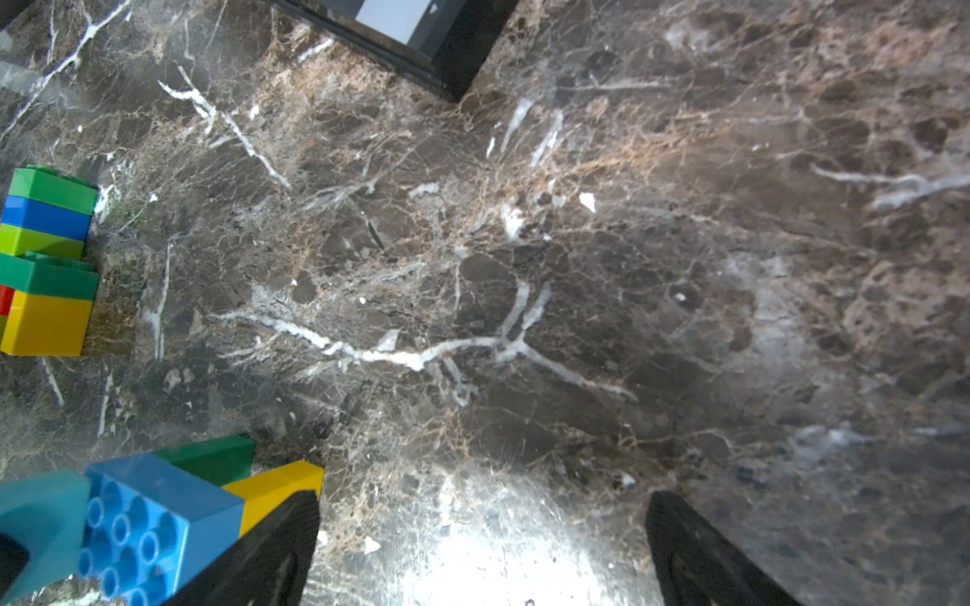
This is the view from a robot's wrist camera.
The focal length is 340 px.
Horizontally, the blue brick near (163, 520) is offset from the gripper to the left.
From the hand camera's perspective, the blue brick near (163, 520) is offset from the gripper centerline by 2.1 centimeters down.
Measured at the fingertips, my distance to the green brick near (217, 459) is 14.6 centimeters.
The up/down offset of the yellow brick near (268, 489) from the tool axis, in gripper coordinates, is 3.6 centimeters down.
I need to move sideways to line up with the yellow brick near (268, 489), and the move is 8.8 centimeters left.
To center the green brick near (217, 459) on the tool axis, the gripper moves 12.8 centimeters left and 4.6 centimeters down.
